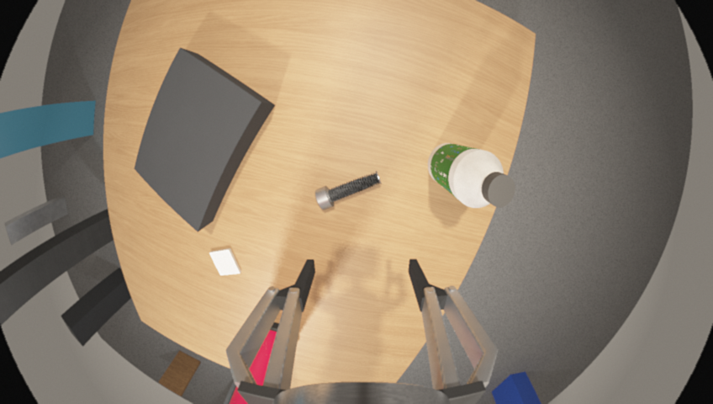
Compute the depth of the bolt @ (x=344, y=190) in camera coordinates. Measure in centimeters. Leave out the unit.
31.1
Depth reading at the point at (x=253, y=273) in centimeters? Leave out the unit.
38.8
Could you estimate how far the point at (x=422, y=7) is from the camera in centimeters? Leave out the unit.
24.6
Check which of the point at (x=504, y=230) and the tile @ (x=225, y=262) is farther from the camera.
point at (x=504, y=230)
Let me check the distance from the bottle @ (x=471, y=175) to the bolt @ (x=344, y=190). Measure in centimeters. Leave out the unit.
16.6
